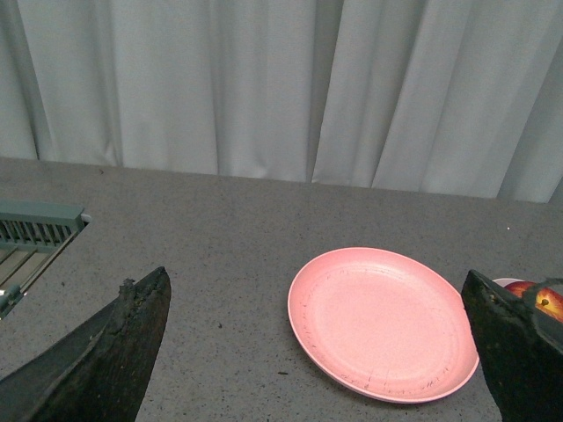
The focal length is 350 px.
- Still short of the plate at pixel <383, 323> after the jaws advance 0.6 m straight ahead? True or false?
= false
- Looking at this photo, what's the depth of the apple at pixel <544, 300>? Give it in m. Number only.
= 0.386
- Lateral offset direction of the plate at pixel <383, 323> relative to the TCP: left or right?
= right
- For the fingers to point straight at the apple at pixel <544, 300>, how much horizontal and vertical travel is needed? Give it in m. Number only. Use signs: + is left and down.
= (-0.283, 0.207)
